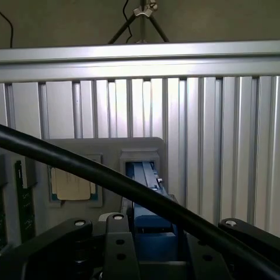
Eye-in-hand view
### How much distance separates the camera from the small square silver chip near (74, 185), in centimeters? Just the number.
24.4

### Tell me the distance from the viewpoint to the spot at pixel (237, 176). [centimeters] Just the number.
26.9

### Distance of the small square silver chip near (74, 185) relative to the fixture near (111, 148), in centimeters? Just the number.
5.6

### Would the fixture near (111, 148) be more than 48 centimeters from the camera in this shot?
No

